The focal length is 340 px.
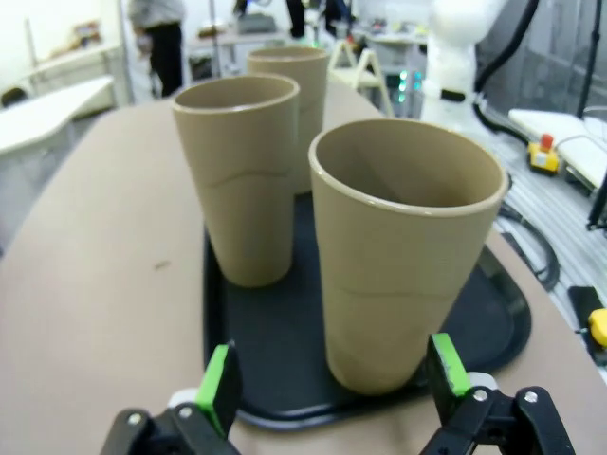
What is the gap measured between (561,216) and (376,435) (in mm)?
671

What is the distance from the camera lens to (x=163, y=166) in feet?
1.549

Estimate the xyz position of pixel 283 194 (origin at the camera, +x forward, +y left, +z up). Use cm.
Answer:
(24.5, 1.4, 2.7)

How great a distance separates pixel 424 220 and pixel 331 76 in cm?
187.5

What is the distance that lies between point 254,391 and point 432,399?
12.2 cm

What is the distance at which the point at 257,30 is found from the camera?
1.807 meters

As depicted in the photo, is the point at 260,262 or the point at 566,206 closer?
the point at 260,262

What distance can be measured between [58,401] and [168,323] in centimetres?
11.7

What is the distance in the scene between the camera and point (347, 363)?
7.73 inches

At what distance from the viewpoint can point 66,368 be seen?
0.222 meters

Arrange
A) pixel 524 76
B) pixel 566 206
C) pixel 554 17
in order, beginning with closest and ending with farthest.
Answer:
1. pixel 566 206
2. pixel 554 17
3. pixel 524 76

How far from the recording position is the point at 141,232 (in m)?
0.355

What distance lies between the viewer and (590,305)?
0.404 m

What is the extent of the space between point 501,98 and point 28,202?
14.588ft

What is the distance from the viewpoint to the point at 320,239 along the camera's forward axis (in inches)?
6.07

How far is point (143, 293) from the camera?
0.945ft

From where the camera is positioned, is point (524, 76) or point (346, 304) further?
point (524, 76)

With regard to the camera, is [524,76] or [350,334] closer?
[350,334]

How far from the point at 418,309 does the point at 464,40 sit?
2.127 feet

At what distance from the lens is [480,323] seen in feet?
0.827

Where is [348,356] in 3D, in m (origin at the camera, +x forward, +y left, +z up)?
(0.188, -0.026, -0.071)

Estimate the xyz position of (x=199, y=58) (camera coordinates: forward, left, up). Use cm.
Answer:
(241.0, 81.5, 137.3)

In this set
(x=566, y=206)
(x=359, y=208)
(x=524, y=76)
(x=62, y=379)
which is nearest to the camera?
(x=359, y=208)
